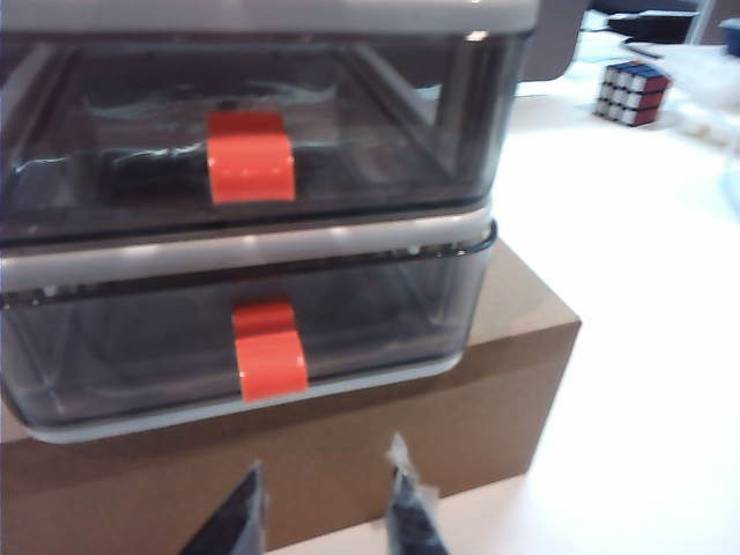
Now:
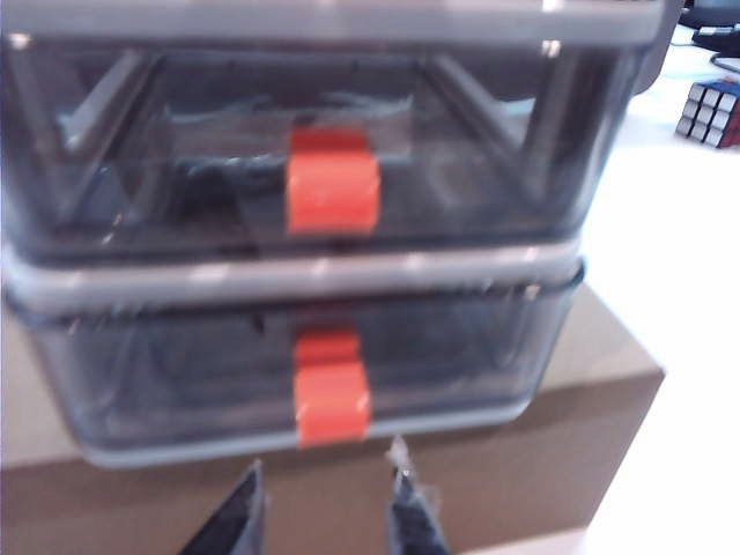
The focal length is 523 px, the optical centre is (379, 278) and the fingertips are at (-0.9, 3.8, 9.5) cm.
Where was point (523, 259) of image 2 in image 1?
[441, 226]
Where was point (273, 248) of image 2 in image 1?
[201, 225]
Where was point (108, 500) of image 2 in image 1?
[63, 476]
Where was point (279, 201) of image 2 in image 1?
[205, 182]
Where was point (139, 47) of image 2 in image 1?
[52, 40]
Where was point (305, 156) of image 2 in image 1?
[223, 138]
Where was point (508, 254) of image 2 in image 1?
[426, 222]
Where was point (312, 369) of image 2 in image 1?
[250, 337]
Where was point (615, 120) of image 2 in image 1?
[508, 100]
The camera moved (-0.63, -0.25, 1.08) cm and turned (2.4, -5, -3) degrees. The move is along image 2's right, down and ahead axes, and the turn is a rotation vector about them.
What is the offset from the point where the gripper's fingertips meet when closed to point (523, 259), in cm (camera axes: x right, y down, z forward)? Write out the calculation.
In image 1: (441, 226)
Lens distortion: small
With the camera's turn undone = (441, 226) rotated by (-2.4, 5, 3) degrees = (490, 252)
Parallax in x = 490 - 523 = -33 px
Pixels from centre = 490 - 379 = 111 px
Depth = (focal length × move right - pixels from centre × move ahead) / parallax = (523 × (-0.63) - 111 × 1.08) / (-33) = (-329.49 - 119.88) / (-33) = -449.37 / (-33) = 13.6 cm
Right of the camera = (x - centre x) × depth / focal length = (523 - 379) × 13.6 / 523 = 3.7 cm
Down from the camera = (y - centre y) × depth / focal length = (259 - 278) × 13.6 / 523 = -0.5 cm
Offset = (right, down, depth) - fingertips = (3.7, -0.5, 13.6) - (-0.9, 3.8, 9.5) = (4.6, -4.3, 4.1) cm
Between the fingers? no
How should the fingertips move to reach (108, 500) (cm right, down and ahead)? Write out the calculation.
In image 1: (63, 476)
Lens distortion: small
With the camera's turn undone = (63, 476) rotated by (-2.4, 5, 3) degrees = (108, 476)
Parallax in y = 476 - 500 = -24 px
Pixels from centre = 476 - 278 = 198 px
Depth = (focal length × move down - pixels from centre × move ahead) / parallax = (523 × (-0.25) - 198 × 1.08) / (-24) = (-130.75 - 213.84) / (-24) = -344.59 / (-24) = 14.4 cm
Right of the camera = (x - centre x) × depth / focal length = (108 - 379) × 14.4 / 523 = -7.5 cm
Down from the camera = (y - centre y) × depth / focal length = (500 - 278) × 14.4 / 523 = 6.1 cm
Offset = (right, down, depth) - fingertips = (-7.5, 6.1, 14.4) - (-0.9, 3.8, 9.5) = (-6.6, 2.3, 4.9) cm
Between the fingers? no
